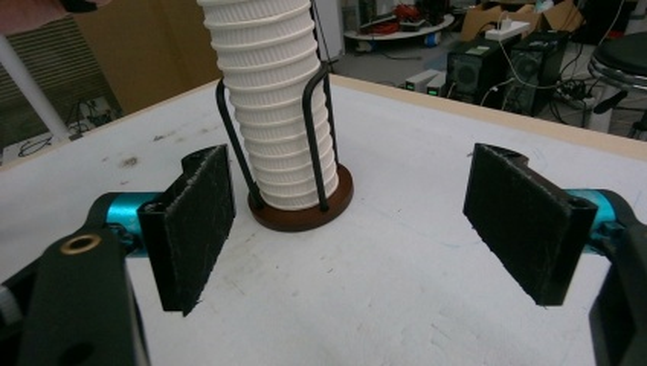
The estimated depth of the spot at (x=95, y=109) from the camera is 1.993 meters.
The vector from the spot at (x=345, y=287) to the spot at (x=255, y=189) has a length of 0.122 meters.
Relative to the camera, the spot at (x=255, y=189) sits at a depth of 0.306 meters.
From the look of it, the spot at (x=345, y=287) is 0.246 meters from the camera.
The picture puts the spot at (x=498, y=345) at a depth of 0.198 meters.
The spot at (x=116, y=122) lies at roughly 0.590 meters from the camera.
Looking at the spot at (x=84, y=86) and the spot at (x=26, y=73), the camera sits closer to the spot at (x=26, y=73).
